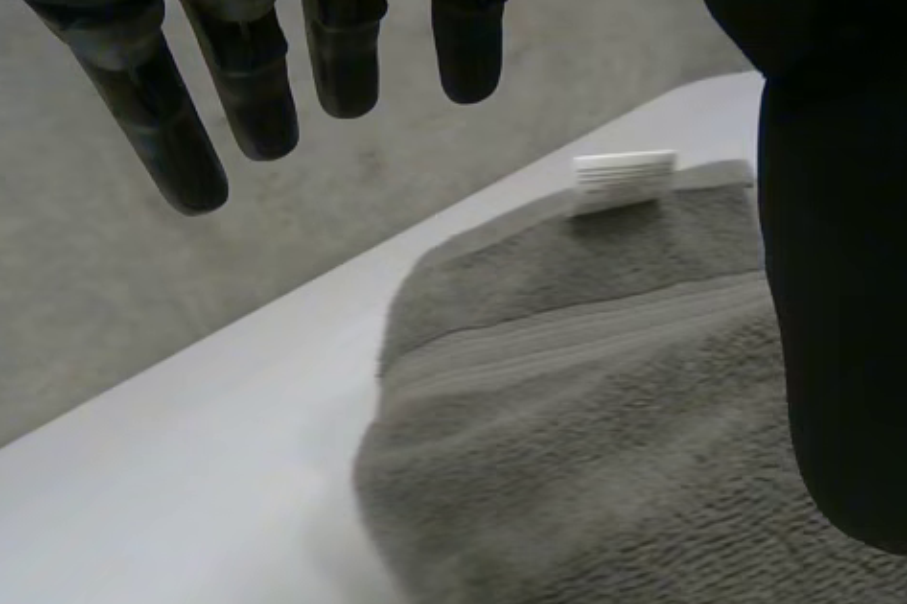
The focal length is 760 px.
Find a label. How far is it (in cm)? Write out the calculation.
Location: (624, 175)
Endpoints: (574, 186), (671, 179)
Apparent span = √((671 − 574)² + (186 − 179)²) = 97 px
Actual span ≈ 4.6 cm
Distance from the camera = focal length × actual span / apparent span = 760 × 4.6 / 97 = 36.0 cm
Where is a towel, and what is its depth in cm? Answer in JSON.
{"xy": [689, 580], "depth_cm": 18.9}
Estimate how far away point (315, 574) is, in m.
0.302
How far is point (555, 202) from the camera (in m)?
0.364
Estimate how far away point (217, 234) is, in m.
0.644
